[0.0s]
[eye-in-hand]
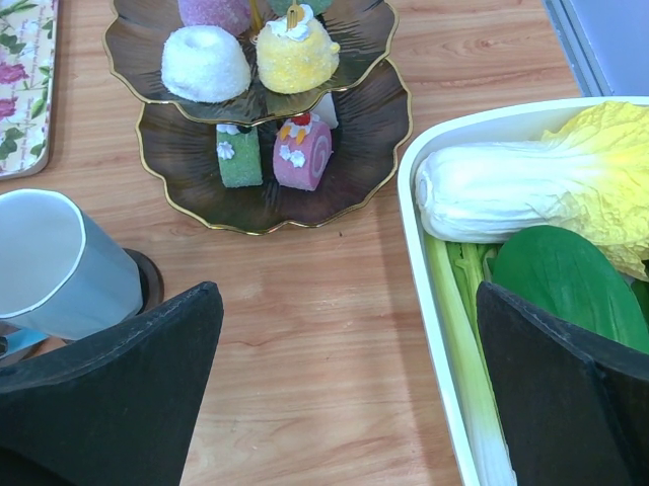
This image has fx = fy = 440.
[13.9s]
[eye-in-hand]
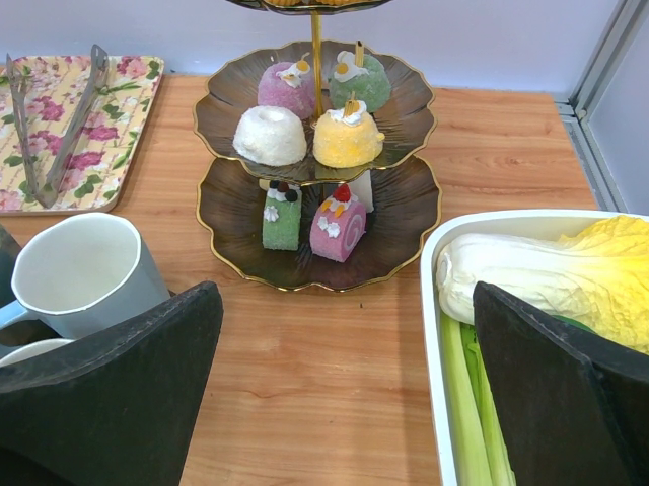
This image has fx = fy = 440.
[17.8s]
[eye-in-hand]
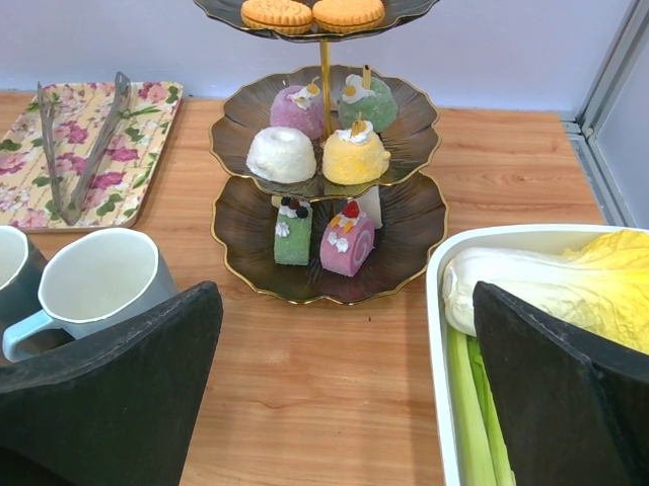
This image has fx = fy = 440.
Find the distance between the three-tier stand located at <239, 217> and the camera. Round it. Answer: 19 inches.
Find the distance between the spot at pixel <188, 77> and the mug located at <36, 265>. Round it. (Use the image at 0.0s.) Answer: 6 inches.
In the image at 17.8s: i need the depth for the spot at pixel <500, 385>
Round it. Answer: 3 inches.
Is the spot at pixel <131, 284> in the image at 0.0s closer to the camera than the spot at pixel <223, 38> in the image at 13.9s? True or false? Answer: True.
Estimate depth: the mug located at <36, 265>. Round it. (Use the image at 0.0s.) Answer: 12 inches.
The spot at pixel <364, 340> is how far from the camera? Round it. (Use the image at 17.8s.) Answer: 16 inches.
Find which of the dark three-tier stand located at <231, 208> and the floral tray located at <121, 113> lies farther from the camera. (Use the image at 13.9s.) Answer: The floral tray.
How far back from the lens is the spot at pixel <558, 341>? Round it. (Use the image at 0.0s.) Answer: 3 inches.
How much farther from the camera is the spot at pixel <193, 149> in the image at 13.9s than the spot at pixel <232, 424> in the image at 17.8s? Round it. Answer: 17 inches.
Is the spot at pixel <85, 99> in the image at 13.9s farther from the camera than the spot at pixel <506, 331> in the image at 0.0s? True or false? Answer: True.
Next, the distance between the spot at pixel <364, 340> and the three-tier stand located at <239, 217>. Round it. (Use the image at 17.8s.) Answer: 7 inches.
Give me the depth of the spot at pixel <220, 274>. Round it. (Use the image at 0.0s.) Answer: 15 inches.
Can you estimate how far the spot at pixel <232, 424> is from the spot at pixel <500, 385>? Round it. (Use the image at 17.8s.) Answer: 3 inches.
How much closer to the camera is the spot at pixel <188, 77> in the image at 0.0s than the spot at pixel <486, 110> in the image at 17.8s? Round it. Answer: 14 inches.
